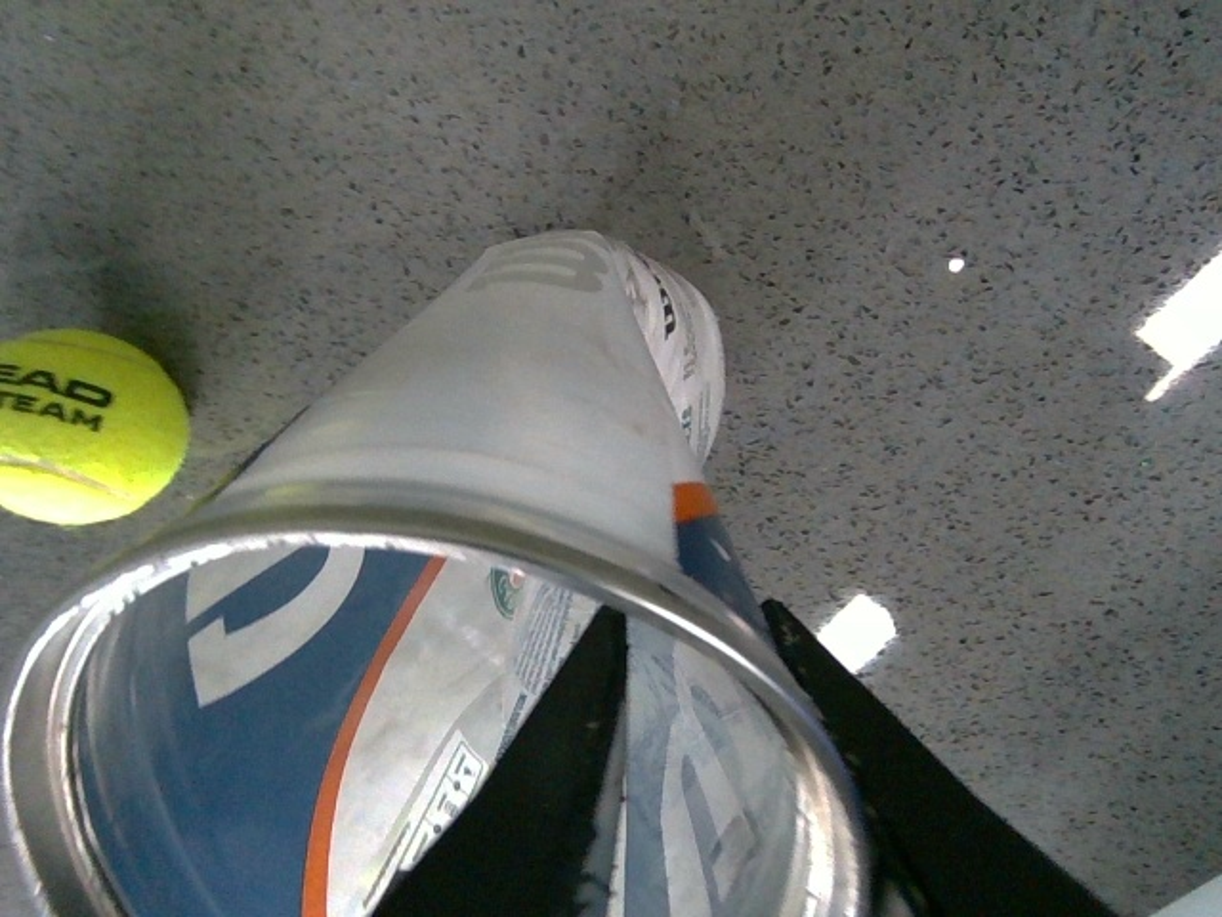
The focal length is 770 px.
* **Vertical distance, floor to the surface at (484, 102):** 0.0 cm
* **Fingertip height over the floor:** 16.9 cm
